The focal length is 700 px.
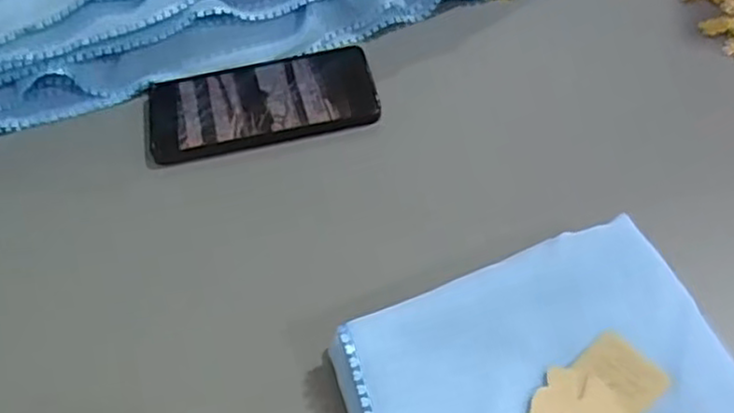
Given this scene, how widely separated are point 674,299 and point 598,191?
7.47 inches

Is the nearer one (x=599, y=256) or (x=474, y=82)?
(x=599, y=256)

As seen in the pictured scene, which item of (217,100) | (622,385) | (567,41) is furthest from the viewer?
(567,41)

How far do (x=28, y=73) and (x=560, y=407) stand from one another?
0.42 m

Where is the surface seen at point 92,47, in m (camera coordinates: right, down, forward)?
(-0.199, -0.116, 0.509)

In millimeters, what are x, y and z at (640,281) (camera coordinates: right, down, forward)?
(148, 41, 378)

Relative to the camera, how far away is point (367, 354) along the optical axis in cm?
35.9

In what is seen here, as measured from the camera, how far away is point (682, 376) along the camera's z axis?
350mm

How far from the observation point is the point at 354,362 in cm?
35.5

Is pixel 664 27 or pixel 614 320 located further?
pixel 664 27

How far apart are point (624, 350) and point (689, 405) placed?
0.126 feet

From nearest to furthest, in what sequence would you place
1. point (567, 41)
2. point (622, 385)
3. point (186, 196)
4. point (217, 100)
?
point (622, 385) < point (186, 196) < point (217, 100) < point (567, 41)

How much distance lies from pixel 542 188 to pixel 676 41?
0.15 meters

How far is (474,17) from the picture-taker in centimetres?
60.5

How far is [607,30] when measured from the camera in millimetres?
571

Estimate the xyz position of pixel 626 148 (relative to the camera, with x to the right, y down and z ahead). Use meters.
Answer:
(0.205, -0.046, 0.552)

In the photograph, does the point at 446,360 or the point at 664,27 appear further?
the point at 664,27

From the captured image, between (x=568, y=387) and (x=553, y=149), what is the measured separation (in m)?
0.26

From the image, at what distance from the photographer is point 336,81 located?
1.712 feet

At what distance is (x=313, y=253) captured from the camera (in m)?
0.47

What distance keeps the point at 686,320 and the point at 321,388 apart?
200 mm

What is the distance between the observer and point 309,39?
0.55m

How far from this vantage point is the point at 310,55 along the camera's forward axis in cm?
54.4
